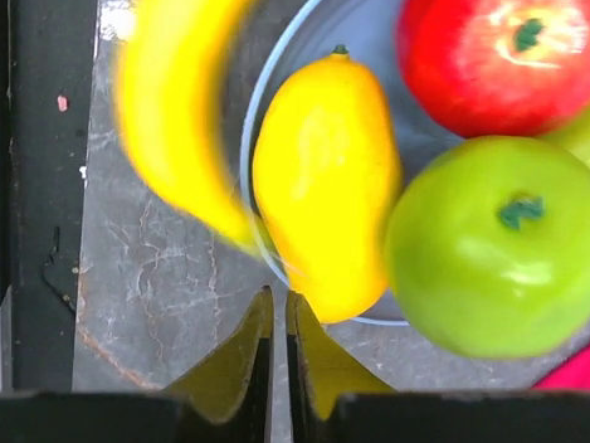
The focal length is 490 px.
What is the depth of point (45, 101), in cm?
22.6
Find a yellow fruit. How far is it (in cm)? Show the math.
Location: (327, 161)
Edges: (256, 202), (400, 171)
Size in the image = √((400 - 256)² + (202 - 171)²) = 147 px
Real size ≈ 5.9 cm
Depth = focal length · real size / size in the image = 490 · 5.9 / 147 = 19.7 cm
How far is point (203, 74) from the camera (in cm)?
18.4
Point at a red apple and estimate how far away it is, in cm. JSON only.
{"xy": [517, 25], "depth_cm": 14.6}
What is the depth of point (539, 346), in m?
0.158
